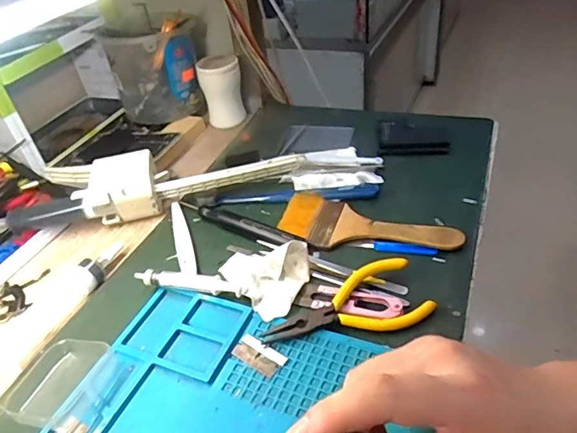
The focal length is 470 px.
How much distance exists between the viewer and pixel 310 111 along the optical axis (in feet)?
2.067

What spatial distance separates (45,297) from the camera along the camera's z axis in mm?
417

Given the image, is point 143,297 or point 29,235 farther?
point 29,235

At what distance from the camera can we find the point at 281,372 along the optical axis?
326mm

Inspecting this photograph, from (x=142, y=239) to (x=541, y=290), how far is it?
1.541m

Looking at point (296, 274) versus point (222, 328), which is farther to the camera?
point (296, 274)

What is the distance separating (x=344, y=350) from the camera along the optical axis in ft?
1.092

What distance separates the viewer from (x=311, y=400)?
1.005ft

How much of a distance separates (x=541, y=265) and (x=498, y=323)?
0.276 meters

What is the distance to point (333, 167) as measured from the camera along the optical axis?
1.633 feet

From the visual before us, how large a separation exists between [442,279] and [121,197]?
30.5 centimetres

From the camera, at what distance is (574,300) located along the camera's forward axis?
1.549 meters

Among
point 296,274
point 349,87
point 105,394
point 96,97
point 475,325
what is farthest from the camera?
point 475,325

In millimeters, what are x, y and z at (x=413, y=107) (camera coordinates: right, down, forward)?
(644, -558, 2399)

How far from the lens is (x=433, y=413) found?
7.83 inches

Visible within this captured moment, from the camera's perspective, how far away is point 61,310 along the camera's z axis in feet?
1.318

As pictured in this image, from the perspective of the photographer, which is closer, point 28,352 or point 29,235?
point 28,352

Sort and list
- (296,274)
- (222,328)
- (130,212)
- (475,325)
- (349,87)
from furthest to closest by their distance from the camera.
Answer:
(475,325)
(349,87)
(130,212)
(296,274)
(222,328)

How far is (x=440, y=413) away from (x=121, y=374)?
23.2 centimetres

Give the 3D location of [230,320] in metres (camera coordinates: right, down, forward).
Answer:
(-0.045, 0.081, 0.363)

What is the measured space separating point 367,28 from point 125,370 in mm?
1038

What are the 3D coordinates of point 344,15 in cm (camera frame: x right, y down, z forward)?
(13.7, -49.0, 113.6)

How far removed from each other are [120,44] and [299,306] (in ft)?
1.324
